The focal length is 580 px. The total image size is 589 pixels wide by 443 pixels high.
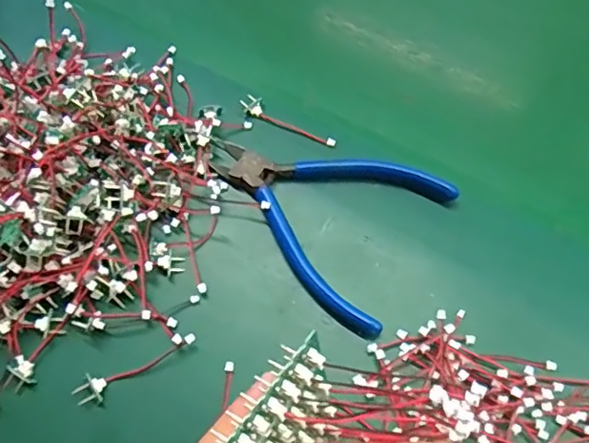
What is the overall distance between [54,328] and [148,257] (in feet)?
0.205

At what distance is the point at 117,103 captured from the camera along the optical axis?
14.16 inches

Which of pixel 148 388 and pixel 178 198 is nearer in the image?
pixel 148 388

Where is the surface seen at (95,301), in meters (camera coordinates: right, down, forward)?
(-0.112, 0.045, 0.326)

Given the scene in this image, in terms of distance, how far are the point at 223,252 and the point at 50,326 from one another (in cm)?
10.3

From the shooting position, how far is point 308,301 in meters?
0.324

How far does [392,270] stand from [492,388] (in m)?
0.081

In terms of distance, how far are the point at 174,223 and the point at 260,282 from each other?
0.205 feet

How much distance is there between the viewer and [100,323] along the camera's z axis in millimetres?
311

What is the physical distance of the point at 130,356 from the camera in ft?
1.030

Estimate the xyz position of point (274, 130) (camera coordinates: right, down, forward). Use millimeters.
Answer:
(-14, -61, 385)

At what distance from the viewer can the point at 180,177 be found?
13.78 inches

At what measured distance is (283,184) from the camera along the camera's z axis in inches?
13.96

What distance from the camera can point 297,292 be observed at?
32.7 centimetres

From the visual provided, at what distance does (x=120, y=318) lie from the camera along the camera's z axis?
0.319 m

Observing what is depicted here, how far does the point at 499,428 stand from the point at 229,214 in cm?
19.0

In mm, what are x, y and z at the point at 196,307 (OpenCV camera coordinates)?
(-55, 48, 323)

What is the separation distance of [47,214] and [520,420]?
0.266 metres

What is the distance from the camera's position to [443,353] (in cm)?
30.1

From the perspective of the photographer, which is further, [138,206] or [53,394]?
[138,206]
